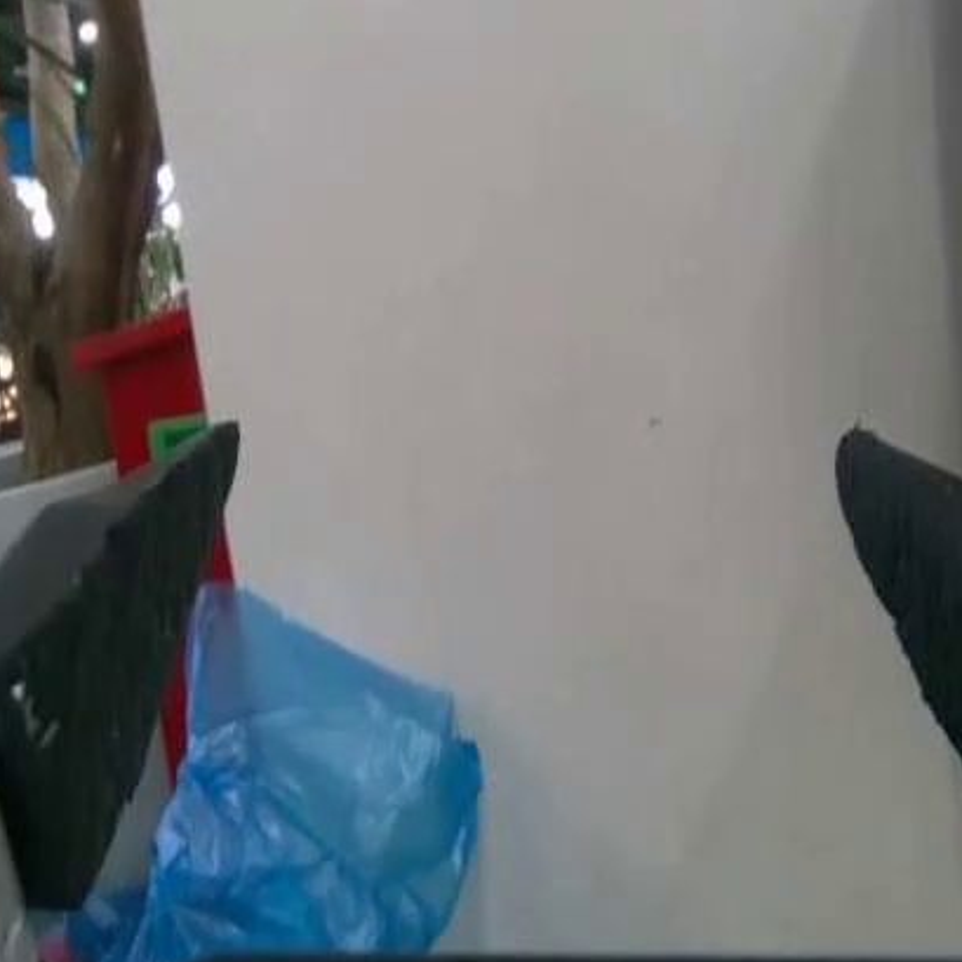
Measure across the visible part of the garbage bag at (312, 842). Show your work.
Actual size ≈ 17.0 cm
Edge pixels: (173, 802), (459, 885)
Apparent size = √((459 − 173)² + (885 − 802)²) = 298 px
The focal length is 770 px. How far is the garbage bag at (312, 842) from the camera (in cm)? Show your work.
Depth = focal length × actual size / apparent size = 770 × 17.0 / 298 = 43.9 cm
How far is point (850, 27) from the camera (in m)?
0.388
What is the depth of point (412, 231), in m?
0.437
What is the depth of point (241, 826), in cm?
39.7
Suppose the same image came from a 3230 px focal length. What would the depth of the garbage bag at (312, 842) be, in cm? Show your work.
Depth = focal length × actual size / apparent size = 3230 × 17.0 / 298 = 184.3 cm
